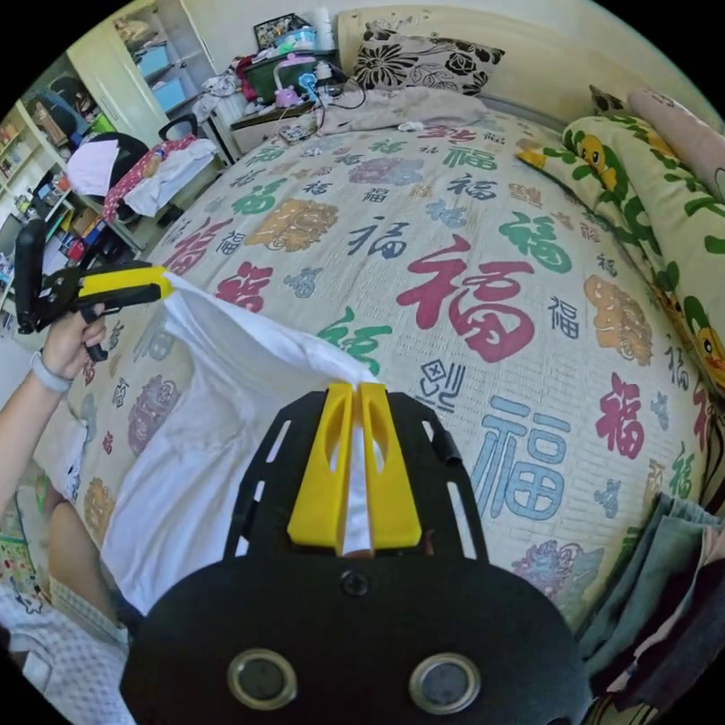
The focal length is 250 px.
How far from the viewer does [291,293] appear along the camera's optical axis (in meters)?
0.31

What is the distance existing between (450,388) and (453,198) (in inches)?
12.77

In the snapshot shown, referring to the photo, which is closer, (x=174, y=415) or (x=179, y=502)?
(x=179, y=502)

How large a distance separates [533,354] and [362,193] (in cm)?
36.4

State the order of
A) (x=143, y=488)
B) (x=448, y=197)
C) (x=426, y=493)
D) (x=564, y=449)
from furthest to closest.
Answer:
(x=448, y=197)
(x=143, y=488)
(x=564, y=449)
(x=426, y=493)

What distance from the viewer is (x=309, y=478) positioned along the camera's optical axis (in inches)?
2.73

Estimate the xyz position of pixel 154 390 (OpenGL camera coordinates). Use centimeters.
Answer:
(-30.7, -3.3, -29.3)

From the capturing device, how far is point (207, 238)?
0.41 m

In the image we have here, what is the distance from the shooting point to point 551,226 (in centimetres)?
31.3

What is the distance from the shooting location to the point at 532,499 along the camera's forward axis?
18.3 cm

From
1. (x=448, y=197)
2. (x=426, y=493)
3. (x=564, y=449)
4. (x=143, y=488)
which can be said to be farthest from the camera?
(x=448, y=197)

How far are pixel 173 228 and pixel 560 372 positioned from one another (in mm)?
835

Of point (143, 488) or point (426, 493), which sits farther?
point (143, 488)

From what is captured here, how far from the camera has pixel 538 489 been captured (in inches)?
7.34

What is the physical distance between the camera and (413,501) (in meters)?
0.06

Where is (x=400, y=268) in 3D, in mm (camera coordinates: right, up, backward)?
(47, 118, -302)

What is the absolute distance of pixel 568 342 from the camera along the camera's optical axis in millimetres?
239

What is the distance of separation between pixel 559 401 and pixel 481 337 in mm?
110

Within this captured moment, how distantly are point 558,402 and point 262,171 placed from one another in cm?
74.3

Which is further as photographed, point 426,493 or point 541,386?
point 541,386

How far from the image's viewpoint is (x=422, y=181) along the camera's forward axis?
15.04 inches

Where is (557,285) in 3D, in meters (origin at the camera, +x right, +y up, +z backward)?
(0.256, 0.108, -0.269)

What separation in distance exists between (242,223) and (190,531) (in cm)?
50.1
